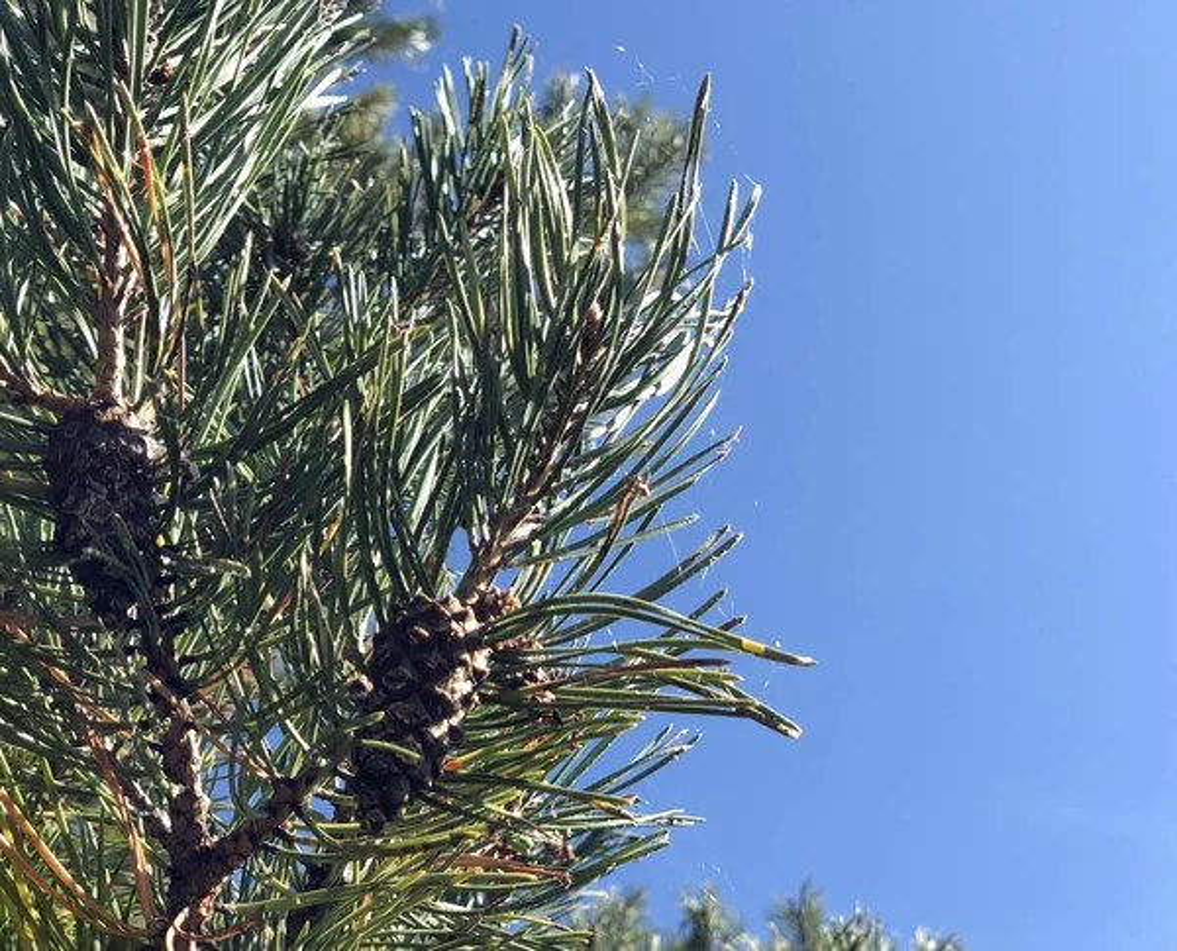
- i need the depth for the resin-covered cone near (418, 699)
Answer in cm. Round it. Tell me briefly.
- It's 38cm away.
- At what distance from the camera does the spot at (520, 306) appear, in cm? Round it. Tell me briefly.
- Around 38cm.
- Tell me how far into the scene the spot at (379, 677) sits, measured from the camera. Answer in cm. Round it. Tell me briefly.
- Maybe 38cm.
- how far is it the resin-covered cone near (418, 699) to the spot at (379, 677)
Answer in cm. Round it. Tell me briefly.
- Around 1cm.
